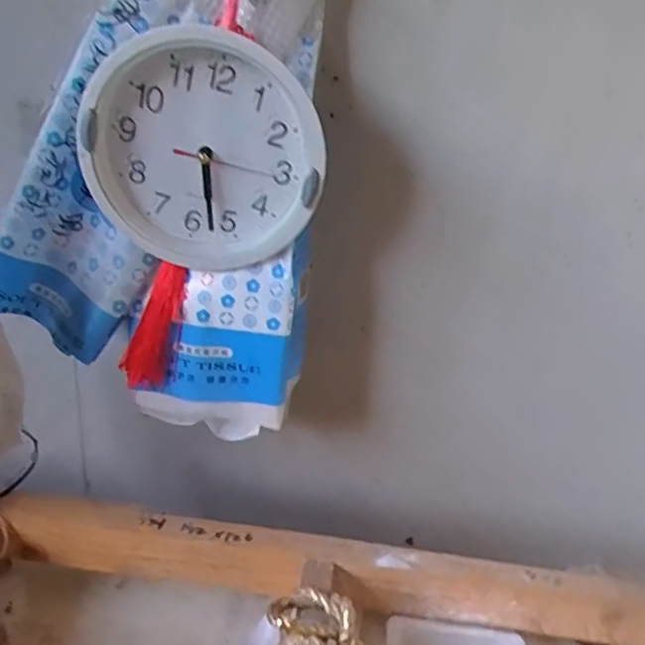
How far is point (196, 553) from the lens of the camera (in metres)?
0.480

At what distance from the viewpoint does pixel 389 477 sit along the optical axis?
0.636 m

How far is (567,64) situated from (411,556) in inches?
15.38

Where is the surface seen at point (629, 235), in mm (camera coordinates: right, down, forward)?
(254, -72, 522)

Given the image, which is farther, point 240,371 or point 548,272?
point 548,272

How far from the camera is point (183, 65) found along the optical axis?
39.9cm

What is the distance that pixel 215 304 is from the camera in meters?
0.458

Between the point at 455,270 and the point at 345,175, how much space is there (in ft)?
0.408

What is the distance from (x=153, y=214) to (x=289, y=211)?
0.098 metres

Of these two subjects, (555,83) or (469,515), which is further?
(469,515)

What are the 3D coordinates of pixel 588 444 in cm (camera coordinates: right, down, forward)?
(24.2, 11.0, 57.4)

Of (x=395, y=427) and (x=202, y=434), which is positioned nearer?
(x=395, y=427)

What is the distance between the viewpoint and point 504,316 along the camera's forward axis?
1.804 ft

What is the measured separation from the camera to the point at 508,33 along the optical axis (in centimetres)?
46.1

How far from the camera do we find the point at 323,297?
0.542 m

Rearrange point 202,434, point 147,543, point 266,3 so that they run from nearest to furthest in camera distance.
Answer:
point 266,3 < point 147,543 < point 202,434

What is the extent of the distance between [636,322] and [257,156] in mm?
356

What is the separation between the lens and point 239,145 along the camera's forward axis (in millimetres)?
422

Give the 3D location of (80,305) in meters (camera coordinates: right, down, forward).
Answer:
(-0.176, -0.013, 0.461)

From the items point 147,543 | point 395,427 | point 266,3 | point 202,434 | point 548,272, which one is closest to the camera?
point 266,3

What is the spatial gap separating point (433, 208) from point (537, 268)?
10.5cm

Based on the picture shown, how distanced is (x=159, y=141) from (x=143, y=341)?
0.143 meters

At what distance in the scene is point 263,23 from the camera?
0.428m
